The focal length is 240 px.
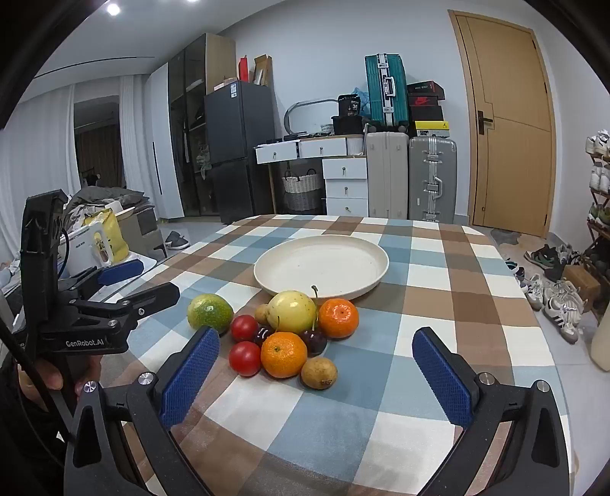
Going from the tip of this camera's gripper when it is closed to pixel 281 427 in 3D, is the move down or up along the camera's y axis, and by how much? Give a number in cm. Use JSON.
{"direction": "down", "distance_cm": 8.5}

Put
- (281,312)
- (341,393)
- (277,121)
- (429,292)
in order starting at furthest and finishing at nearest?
(277,121)
(429,292)
(281,312)
(341,393)

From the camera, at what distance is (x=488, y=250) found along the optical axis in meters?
0.365

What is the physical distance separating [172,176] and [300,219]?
2807mm

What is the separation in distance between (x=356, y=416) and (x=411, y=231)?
1.340ft

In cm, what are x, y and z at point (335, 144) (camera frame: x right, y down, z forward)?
(13.6, -85.2, 151.2)

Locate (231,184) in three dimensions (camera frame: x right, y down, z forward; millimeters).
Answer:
(-811, -759, 2055)

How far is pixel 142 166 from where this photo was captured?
8.065ft

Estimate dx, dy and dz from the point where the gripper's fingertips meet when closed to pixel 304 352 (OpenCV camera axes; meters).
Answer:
(-0.011, 0.038, 0.059)

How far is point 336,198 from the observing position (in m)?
1.749

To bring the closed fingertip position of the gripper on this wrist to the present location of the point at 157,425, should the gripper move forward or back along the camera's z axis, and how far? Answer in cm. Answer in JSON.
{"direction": "back", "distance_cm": 8.9}

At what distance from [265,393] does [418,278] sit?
0.809ft

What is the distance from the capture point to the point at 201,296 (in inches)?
9.61

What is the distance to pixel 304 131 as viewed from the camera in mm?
1978

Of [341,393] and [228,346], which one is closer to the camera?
[341,393]

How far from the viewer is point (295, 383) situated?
7.11 inches

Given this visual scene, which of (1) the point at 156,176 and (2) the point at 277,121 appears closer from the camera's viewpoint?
(2) the point at 277,121

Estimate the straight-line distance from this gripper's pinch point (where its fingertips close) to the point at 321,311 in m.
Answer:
0.100

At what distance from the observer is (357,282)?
308 millimetres

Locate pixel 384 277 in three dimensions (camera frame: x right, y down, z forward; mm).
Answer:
(95, 19, 319)

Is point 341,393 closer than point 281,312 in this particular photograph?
Yes

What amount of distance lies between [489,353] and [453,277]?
148mm

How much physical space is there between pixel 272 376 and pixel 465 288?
26.6 centimetres

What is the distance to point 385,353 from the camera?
20.2 centimetres

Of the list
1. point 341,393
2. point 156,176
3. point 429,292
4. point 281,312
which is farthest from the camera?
point 156,176

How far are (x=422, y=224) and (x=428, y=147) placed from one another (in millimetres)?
1069

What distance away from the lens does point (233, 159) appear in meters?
1.909
